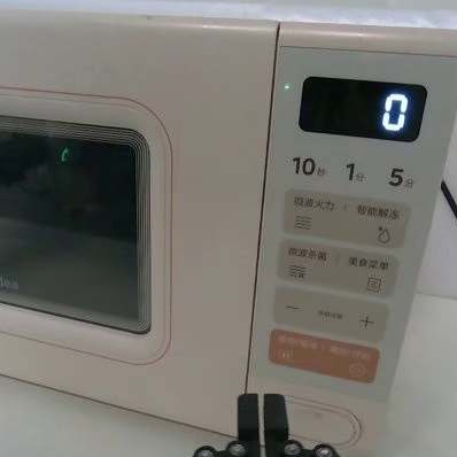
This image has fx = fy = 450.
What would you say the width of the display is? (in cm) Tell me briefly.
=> 2.3 cm, roughly.
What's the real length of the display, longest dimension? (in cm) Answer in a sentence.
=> My estimate is 5.1 cm.
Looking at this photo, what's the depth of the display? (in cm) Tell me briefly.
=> Looks like 19.5 cm.
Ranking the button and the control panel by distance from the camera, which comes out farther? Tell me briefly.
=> The button.
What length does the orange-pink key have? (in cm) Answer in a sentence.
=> I'd guess 5.7 cm.
